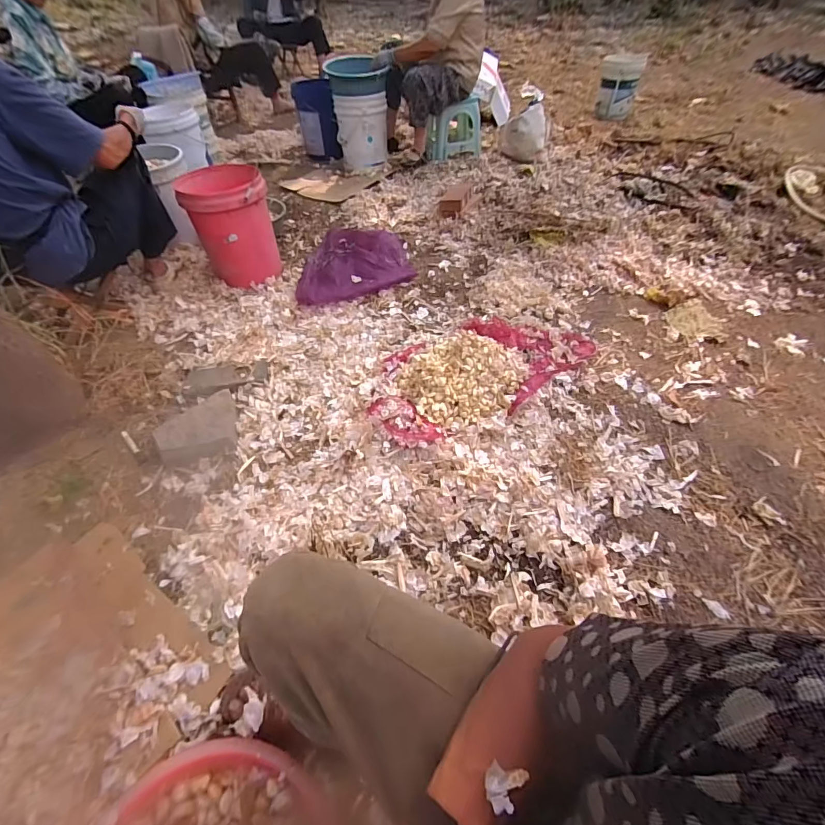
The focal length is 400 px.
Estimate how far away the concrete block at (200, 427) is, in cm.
117.2
